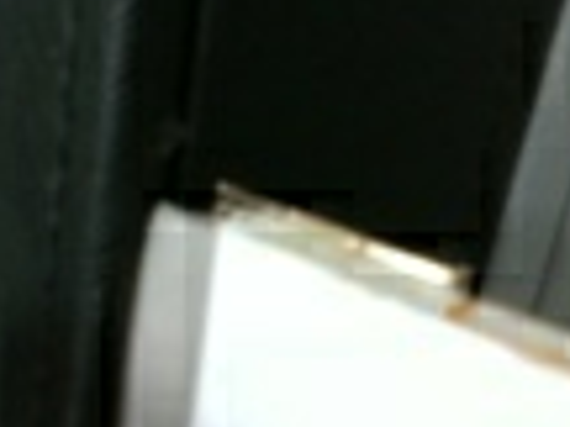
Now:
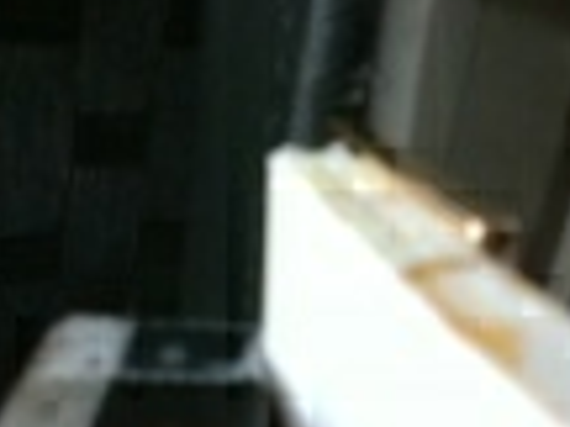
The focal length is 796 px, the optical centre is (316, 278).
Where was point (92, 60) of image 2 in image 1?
out of view
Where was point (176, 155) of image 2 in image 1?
out of view
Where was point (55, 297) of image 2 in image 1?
out of view
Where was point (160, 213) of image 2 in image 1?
out of view
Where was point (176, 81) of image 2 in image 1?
out of view
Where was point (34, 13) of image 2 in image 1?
out of view
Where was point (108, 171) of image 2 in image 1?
out of view
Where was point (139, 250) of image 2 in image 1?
out of view
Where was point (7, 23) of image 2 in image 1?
out of view
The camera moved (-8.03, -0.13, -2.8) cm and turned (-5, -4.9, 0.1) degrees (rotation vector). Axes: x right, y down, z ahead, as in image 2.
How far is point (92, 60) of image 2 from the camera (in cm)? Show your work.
Match in image 1: out of view, so can't triangulate
Depth ≈ 34.5 cm
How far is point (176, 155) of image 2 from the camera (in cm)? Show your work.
Match in image 1: out of view, so can't triangulate
Depth ≈ 39.3 cm
